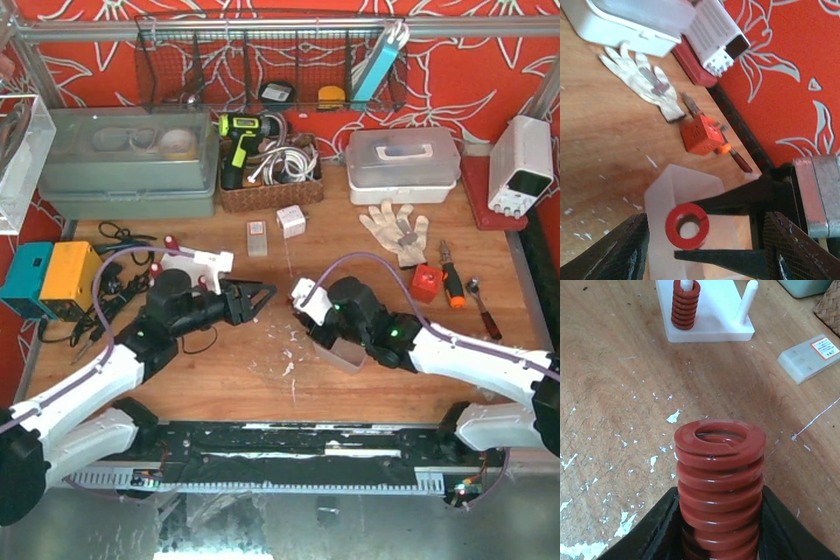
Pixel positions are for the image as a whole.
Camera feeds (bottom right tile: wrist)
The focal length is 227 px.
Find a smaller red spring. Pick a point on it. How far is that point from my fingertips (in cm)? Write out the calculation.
Where the fingertips would meet: pixel (720, 496), depth: about 9.6 cm
Smaller red spring: pixel (685, 303), depth: about 25.4 cm
Forward = object depth - fingertip depth = 25.4 - 9.6 = 15.8 cm
Right of the fingertips: about -3.8 cm
Down from the fingertips: about -16.3 cm
Total distance = sqrt(forward^2 + right^2 + down^2) = sqrt(15.8^2 + (-3.8)^2 + (-16.3)^2) = 23.0 cm
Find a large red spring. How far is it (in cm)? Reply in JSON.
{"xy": [719, 455], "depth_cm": 6.0}
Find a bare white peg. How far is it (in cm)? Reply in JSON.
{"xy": [747, 302], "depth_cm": 28.3}
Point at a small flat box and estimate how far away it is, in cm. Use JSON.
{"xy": [809, 356], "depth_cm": 31.5}
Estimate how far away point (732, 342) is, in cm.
31.8
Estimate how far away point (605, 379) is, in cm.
24.7
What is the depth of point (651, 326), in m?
0.297
